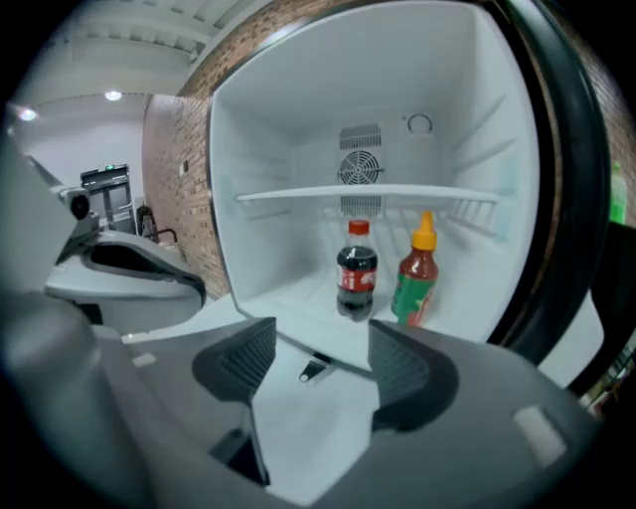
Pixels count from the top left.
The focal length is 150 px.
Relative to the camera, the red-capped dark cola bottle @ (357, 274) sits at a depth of 0.195 metres.
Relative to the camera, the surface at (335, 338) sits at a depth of 0.211 metres.
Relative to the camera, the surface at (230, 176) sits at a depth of 0.224 metres.
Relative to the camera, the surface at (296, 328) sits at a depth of 0.235 metres.
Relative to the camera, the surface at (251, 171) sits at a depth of 0.258 metres.
